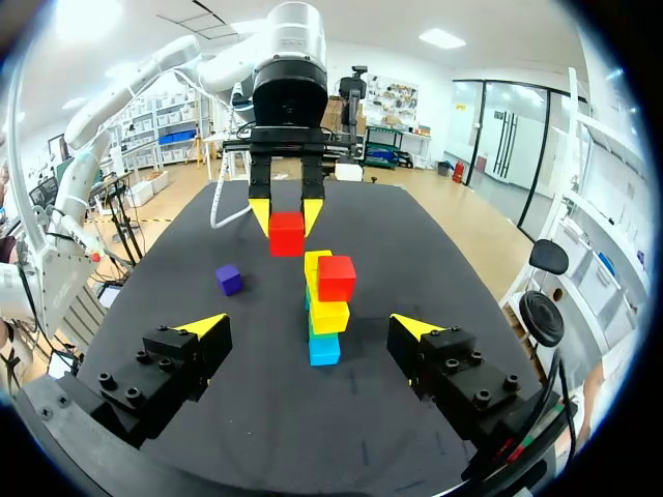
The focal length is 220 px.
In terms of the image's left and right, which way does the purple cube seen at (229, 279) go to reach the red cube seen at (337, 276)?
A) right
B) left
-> A)
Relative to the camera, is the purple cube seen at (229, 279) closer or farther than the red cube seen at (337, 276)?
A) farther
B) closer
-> A)
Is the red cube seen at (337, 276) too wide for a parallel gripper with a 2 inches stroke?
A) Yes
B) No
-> B)
